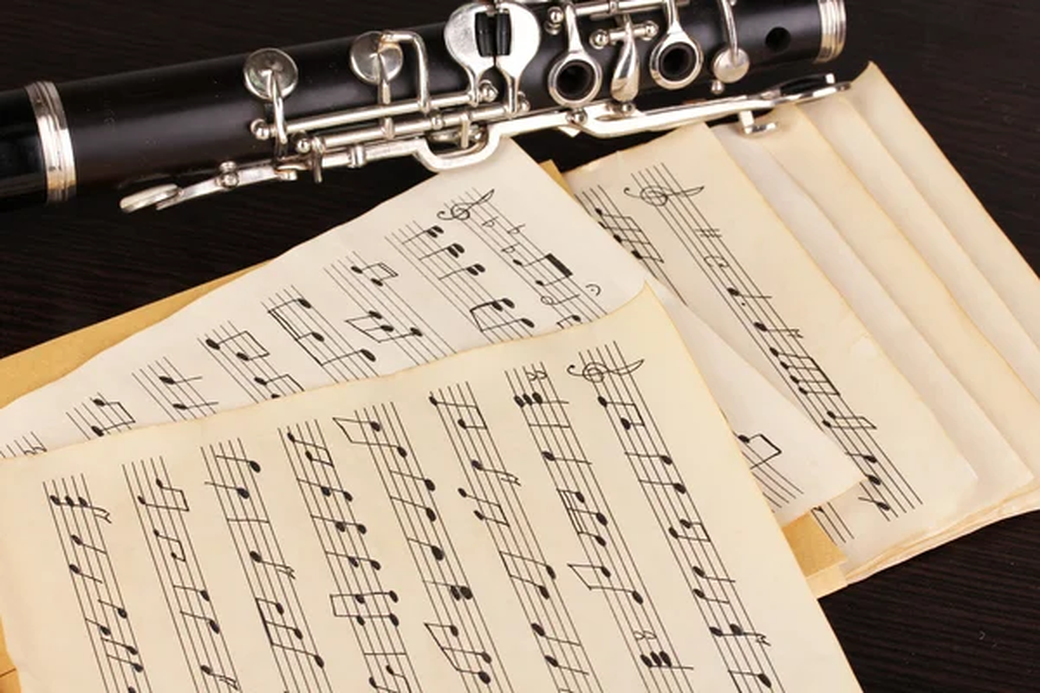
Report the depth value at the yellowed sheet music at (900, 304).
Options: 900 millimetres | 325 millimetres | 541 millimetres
541 millimetres
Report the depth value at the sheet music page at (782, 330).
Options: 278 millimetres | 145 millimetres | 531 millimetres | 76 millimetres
531 millimetres
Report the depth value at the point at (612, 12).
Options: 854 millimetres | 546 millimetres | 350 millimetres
546 millimetres
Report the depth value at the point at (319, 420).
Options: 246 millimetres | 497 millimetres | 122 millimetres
497 millimetres
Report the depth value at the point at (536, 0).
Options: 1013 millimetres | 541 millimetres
541 millimetres
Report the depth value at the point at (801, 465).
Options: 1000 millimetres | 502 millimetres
502 millimetres
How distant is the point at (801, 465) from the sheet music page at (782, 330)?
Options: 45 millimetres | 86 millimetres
45 millimetres
